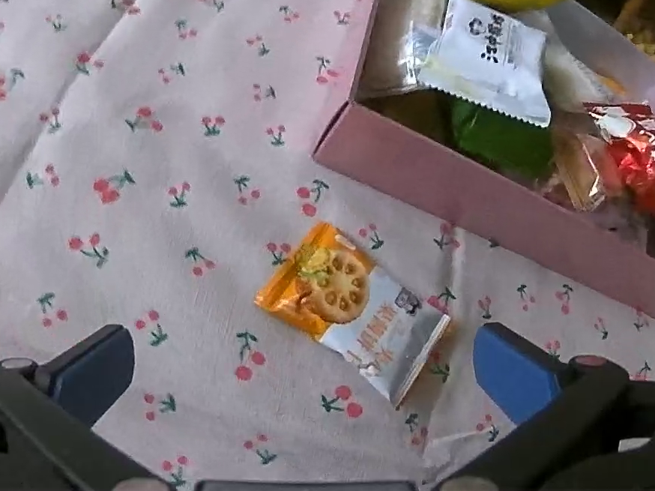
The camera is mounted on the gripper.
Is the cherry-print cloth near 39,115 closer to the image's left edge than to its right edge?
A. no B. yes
B

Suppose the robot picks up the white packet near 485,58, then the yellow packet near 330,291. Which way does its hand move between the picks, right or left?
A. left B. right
A

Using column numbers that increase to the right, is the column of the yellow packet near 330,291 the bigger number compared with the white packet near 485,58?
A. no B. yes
A

